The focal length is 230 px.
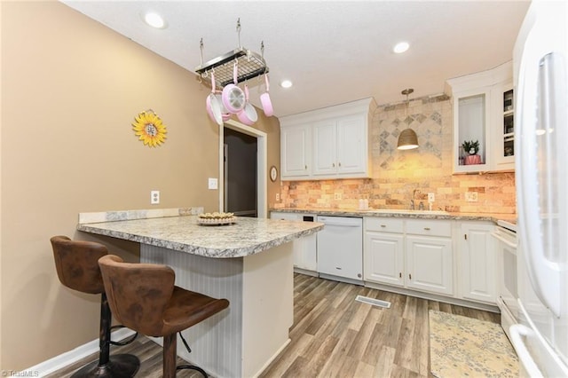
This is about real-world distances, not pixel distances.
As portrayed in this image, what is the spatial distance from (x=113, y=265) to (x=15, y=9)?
1726 millimetres

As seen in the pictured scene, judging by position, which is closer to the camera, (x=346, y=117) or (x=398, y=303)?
(x=398, y=303)

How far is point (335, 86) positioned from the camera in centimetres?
274

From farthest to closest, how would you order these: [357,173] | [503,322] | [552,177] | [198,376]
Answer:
[357,173] → [503,322] → [198,376] → [552,177]

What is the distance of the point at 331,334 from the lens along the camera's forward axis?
6.10 ft

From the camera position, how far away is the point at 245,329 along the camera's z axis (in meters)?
1.32

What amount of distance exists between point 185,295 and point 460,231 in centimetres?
258

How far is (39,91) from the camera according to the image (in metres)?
1.45

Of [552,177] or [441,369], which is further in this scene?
[441,369]

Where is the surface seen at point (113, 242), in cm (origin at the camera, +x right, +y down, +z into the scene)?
(-135, 42, 180)

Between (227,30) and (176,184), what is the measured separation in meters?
1.42

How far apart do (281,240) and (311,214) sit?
2.13 m

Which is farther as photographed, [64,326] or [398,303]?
[398,303]

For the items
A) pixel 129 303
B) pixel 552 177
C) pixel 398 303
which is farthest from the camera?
pixel 398 303

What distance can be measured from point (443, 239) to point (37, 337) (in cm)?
339

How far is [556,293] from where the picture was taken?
0.61 m

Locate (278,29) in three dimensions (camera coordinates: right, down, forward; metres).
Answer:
(-0.04, -1.23, 1.77)

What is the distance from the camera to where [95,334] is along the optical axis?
1699 mm

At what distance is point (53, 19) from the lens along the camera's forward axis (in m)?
1.51

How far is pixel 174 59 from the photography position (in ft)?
7.14

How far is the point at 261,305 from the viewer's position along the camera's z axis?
142 cm

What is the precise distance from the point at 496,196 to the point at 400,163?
1.09m

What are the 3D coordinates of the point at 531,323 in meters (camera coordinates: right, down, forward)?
(0.91, 0.49, 0.84)
